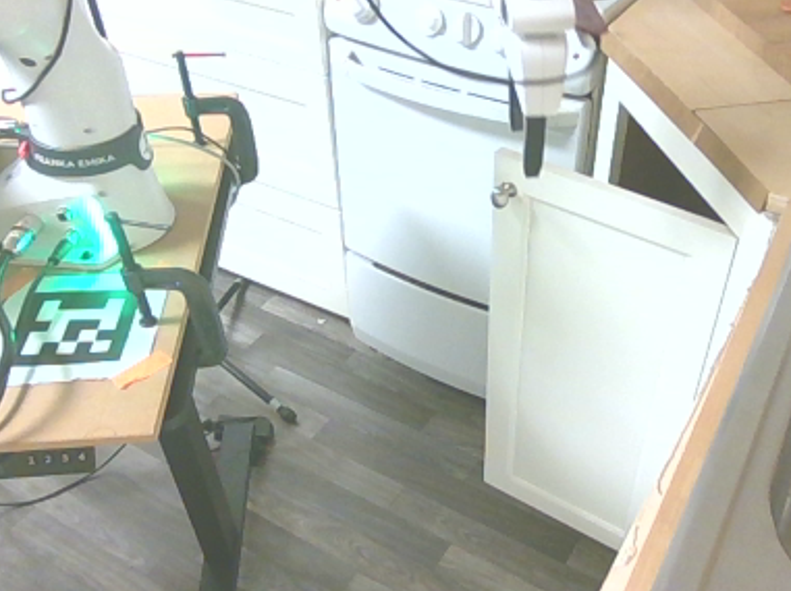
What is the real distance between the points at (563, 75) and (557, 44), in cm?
2.9
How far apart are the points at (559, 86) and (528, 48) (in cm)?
4.6
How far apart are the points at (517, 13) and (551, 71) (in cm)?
6.2
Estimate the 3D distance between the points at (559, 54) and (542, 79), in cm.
2.8
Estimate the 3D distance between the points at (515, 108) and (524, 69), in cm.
18.0
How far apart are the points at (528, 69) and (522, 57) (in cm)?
1.3
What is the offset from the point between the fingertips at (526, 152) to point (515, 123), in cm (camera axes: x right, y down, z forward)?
-1.2, -3.7, 2.1
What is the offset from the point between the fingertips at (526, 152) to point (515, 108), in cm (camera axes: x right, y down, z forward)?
-1.2, -5.2, 0.9
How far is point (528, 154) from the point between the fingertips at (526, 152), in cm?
6.0
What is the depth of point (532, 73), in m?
0.770
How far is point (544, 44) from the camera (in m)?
0.768
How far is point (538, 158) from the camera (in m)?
0.886
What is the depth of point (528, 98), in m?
0.783
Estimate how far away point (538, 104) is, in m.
0.788
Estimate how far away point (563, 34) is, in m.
0.759
